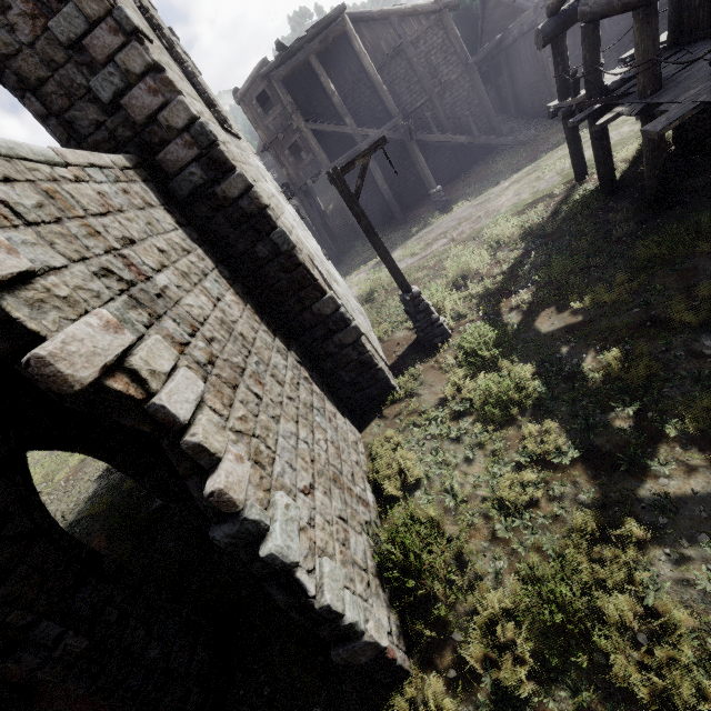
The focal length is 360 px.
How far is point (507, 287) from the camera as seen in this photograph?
10648 millimetres

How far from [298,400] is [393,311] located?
7.07m

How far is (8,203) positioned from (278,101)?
817 inches

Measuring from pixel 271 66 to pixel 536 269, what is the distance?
57.7 ft

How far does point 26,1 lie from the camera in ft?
17.1

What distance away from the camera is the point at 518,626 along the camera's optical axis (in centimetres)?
447

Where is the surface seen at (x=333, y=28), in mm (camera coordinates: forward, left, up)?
(17906, 1091, 16479)

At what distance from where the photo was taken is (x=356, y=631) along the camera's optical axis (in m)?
3.83

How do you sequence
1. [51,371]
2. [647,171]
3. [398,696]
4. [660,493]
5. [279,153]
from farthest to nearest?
[279,153]
[647,171]
[660,493]
[398,696]
[51,371]

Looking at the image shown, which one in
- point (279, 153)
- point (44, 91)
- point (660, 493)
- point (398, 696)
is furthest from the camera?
point (279, 153)

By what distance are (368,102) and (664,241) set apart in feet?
64.2

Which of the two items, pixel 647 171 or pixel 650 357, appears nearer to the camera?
pixel 650 357

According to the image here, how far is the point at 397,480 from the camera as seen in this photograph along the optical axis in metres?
6.90

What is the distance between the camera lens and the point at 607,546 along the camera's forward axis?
4.44 m

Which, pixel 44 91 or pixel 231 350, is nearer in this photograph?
pixel 231 350

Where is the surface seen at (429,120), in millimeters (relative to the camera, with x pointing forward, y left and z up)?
(19891, -4134, 13146)

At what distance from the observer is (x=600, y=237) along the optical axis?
9805 mm

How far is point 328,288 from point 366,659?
6442mm

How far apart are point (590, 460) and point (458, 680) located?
141 inches

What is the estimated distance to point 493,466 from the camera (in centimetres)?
625

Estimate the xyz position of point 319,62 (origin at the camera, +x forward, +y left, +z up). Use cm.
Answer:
(1862, 189, 1534)

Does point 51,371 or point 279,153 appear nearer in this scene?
point 51,371

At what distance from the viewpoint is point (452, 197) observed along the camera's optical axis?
67.6ft
